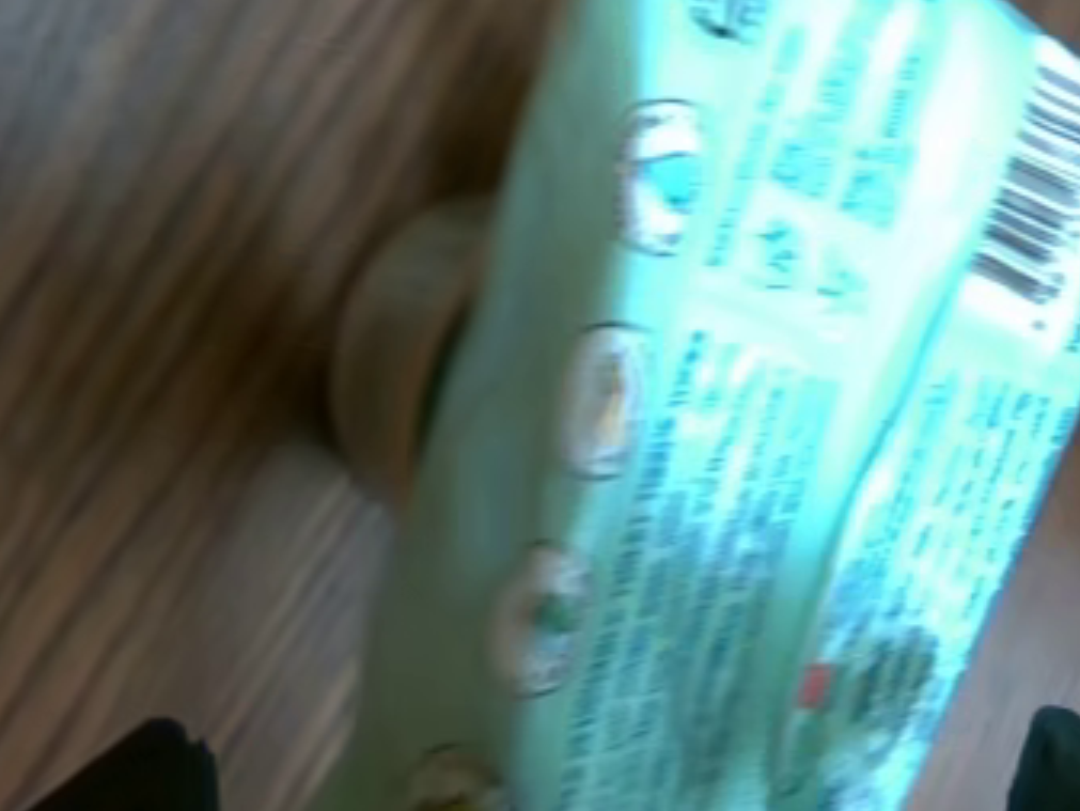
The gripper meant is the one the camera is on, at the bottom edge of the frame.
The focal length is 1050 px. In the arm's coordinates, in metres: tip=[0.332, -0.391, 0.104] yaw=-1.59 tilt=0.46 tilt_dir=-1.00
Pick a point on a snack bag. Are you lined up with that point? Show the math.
Snack bag: pixel (828, 209)
Going straight down, the gripper lands at: (552, 778)
Gap right in the image ≈ 0.028 m
Gap up in the image ≈ 0.052 m
Image right, in the arm's axes = (cos(yaw), sin(yaw)) = (cos(-1.59), sin(-1.59)) = (-0.019, -1.000)
Image up, in the arm's axes = (-sin(yaw), cos(yaw)) = (1.000, -0.019)
Move = gap right × image right + gap up × image up = 0.028 × (-0.019, -1.000) + 0.052 × (1.000, -0.019) = (0.051, -0.029) m
Target = tip + move = (0.332, -0.391) + (0.051, -0.029) = (0.383, -0.420) m
Distance to move = √(0.051² + (-0.029)²) = 0.059 m
Lined up (within 0.02 m)? 0.059 ≥ 0.02, so no
